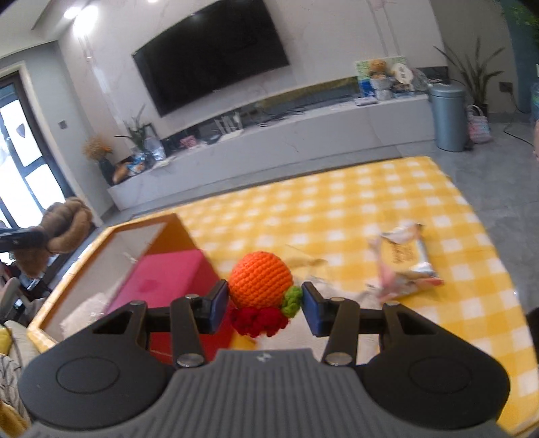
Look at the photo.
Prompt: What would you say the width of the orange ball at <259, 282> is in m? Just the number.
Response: 0.03

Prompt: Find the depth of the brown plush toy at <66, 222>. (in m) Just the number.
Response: 0.23

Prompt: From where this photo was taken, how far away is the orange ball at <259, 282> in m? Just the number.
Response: 0.13

